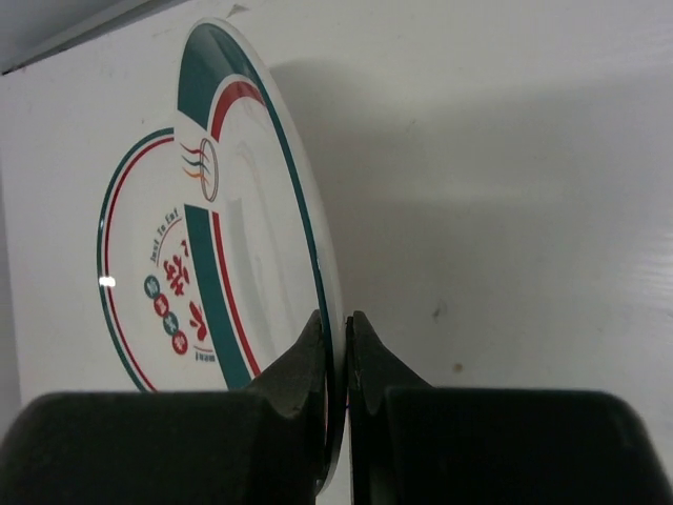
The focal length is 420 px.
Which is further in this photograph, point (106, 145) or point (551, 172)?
point (106, 145)

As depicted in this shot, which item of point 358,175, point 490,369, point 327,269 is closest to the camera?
point 327,269

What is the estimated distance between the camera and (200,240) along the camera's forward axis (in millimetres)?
258

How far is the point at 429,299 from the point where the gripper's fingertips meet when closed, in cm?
6.1

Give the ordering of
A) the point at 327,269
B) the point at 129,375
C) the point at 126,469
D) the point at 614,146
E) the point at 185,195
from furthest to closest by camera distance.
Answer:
the point at 129,375 → the point at 185,195 → the point at 614,146 → the point at 327,269 → the point at 126,469

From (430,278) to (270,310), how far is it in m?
0.092

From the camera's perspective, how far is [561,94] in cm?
15.3

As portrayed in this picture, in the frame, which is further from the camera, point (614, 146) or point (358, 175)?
point (358, 175)

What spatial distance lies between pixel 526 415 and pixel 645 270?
146 millimetres

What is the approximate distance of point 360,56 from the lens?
19.8 cm

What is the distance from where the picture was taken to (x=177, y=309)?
289 mm

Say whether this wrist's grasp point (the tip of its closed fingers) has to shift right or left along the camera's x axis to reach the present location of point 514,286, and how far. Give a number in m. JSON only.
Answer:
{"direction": "right", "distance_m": 0.074}

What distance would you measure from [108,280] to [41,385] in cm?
24.0

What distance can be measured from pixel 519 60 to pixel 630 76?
3.8cm

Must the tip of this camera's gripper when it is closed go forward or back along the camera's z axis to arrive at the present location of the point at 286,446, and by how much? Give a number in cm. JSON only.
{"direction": "back", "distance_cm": 10.0}

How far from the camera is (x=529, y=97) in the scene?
0.159 meters

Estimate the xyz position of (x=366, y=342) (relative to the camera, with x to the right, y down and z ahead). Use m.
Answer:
(0.007, 0.023, 0.109)

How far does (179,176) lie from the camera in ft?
0.862

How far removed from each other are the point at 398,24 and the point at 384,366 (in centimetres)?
16.1

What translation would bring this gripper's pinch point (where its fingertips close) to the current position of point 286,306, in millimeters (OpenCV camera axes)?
(-27, 3, 73)

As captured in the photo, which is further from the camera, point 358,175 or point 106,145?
point 106,145

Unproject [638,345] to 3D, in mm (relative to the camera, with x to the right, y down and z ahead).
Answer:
(109, 32, 147)

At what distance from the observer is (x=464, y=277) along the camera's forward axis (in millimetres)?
181

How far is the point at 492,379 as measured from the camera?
0.586 ft

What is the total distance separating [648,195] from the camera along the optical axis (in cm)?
14.1

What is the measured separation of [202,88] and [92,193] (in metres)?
0.202

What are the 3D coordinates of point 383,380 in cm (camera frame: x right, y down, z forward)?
(0.9, 2.5, 8.4)
